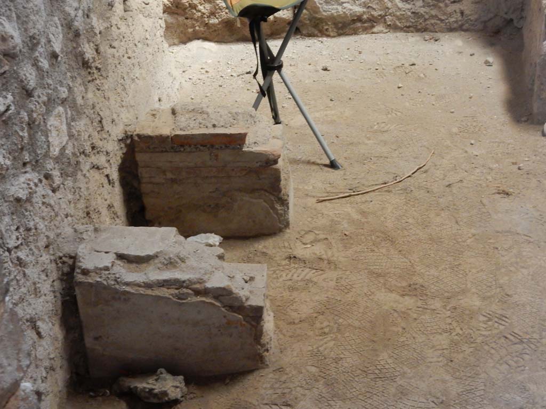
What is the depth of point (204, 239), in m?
2.42
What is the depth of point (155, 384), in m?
1.97
